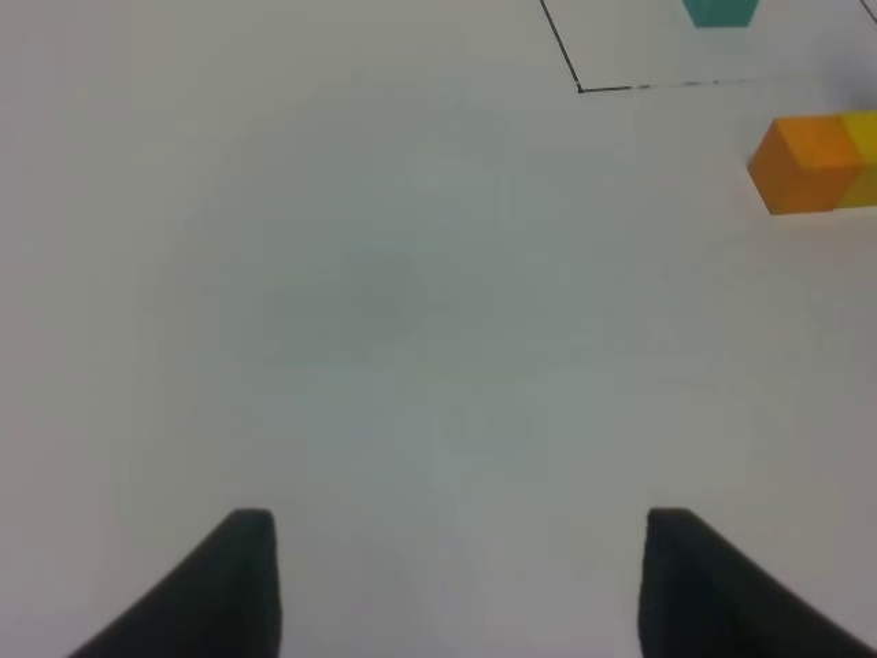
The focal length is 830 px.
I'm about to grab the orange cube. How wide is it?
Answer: Looks like 63 mm.
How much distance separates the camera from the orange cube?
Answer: That's 452 mm.
